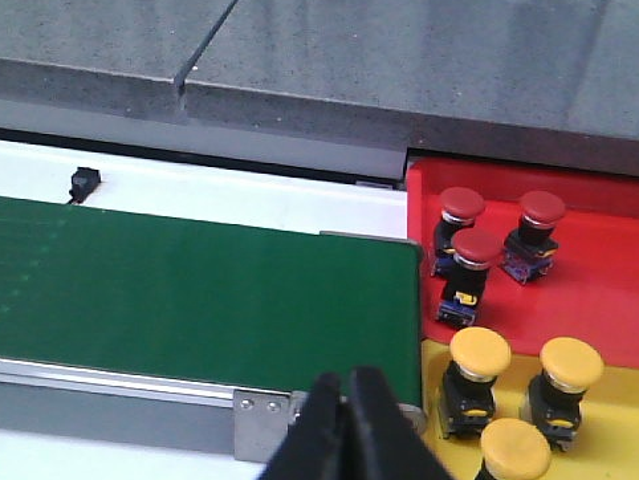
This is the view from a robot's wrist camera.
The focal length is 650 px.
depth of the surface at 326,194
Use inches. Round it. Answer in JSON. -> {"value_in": 26}
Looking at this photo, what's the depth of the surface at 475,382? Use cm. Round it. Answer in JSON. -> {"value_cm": 41}
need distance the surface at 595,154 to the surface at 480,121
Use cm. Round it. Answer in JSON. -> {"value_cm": 11}
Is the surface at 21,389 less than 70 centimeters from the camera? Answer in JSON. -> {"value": true}
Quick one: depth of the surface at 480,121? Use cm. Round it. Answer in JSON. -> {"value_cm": 60}
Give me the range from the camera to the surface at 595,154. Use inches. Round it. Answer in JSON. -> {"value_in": 24}
